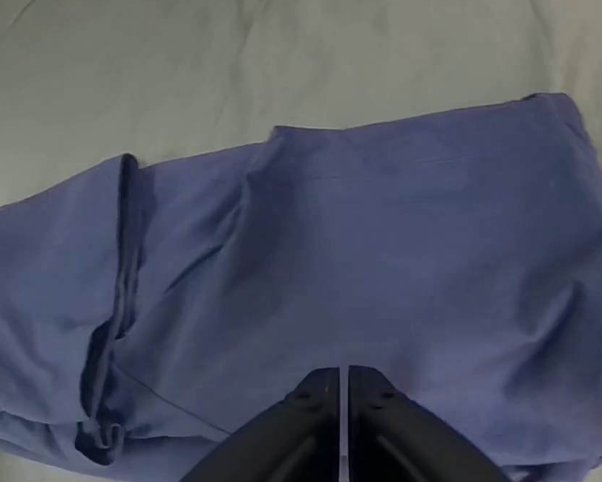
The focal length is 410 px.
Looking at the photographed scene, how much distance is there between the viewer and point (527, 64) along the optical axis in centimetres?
21.9

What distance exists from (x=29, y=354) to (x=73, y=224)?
0.084 m

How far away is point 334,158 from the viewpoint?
0.215 meters

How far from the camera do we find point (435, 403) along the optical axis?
15.0cm

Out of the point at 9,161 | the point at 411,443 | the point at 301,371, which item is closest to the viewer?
the point at 411,443

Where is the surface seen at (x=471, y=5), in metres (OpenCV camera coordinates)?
(0.125, -0.175, 0.254)

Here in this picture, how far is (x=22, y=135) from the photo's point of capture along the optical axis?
323mm

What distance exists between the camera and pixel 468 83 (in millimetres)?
223

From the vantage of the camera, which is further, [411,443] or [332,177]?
[332,177]

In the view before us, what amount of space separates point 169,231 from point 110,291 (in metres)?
0.047

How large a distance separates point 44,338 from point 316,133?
199mm

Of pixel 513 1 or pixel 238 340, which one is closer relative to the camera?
pixel 238 340

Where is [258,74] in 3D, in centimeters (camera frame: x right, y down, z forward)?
(-3.1, -11.5, 26.9)

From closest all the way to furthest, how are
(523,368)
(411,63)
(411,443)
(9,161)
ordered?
(411,443), (523,368), (411,63), (9,161)

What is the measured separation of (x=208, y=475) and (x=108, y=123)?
29.4 cm

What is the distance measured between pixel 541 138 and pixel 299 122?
5.52 inches

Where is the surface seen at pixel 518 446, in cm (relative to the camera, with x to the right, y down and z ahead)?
(8.4, 8.4, 13.5)

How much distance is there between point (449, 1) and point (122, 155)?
0.262 m

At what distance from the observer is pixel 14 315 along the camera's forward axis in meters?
0.218

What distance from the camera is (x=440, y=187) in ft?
0.634

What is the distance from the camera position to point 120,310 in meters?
0.205

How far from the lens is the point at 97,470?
0.575 ft

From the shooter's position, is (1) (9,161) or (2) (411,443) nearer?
(2) (411,443)
